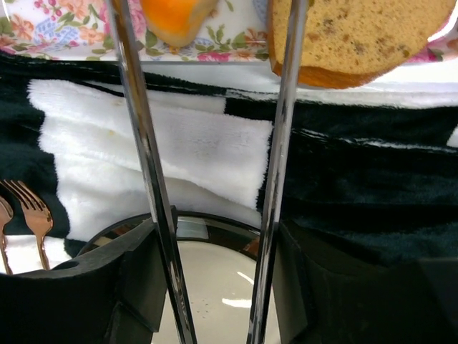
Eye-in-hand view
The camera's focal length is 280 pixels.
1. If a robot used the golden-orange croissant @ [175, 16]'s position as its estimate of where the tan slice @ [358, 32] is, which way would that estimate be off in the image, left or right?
Left.
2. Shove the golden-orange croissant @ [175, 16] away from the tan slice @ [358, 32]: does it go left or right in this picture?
Left.
